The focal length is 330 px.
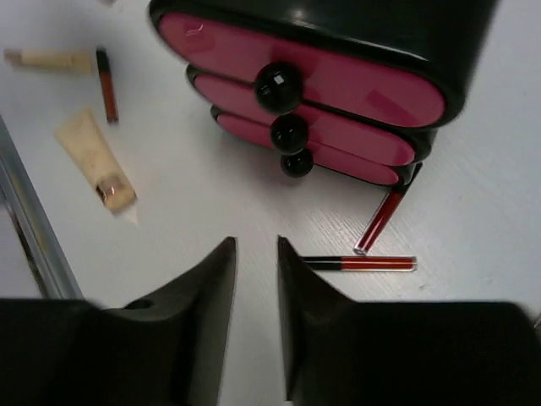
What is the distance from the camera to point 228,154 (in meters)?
0.359

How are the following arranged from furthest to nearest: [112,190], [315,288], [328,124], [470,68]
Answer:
[112,190] > [328,124] > [470,68] > [315,288]

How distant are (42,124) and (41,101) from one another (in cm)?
3.4

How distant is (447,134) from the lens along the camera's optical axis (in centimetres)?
32.4

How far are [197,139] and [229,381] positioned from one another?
0.819 ft

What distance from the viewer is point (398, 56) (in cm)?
15.8

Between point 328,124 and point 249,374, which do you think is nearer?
point 328,124

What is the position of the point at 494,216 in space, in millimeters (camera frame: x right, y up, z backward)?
(204, -7, -299)

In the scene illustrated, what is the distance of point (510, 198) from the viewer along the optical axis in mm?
301

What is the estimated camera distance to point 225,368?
0.307m

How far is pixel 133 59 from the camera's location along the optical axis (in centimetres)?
41.2

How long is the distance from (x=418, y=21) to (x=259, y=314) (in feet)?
0.850

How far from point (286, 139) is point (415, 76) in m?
0.104

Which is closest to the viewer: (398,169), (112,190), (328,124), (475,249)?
(328,124)

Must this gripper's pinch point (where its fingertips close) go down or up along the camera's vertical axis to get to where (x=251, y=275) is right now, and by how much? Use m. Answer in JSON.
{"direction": "down", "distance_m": 0.049}

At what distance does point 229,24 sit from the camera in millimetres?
181

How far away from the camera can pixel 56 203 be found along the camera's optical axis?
15.02 inches

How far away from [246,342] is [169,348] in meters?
0.266

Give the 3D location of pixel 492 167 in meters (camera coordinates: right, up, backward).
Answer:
(0.210, 0.039, -0.310)

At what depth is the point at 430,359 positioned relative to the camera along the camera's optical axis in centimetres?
3.0

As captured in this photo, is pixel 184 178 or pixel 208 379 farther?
pixel 184 178

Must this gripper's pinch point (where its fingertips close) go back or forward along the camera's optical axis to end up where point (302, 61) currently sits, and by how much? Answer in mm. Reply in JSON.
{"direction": "forward", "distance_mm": 36}

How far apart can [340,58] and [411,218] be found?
0.628 ft

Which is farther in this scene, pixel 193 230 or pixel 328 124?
pixel 193 230

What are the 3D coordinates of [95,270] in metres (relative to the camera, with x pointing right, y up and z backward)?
(-0.188, -0.067, -0.353)

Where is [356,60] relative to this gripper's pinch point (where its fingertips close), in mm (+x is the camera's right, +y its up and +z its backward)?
(50, 92, -18)

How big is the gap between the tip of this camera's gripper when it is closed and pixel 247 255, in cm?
18.3
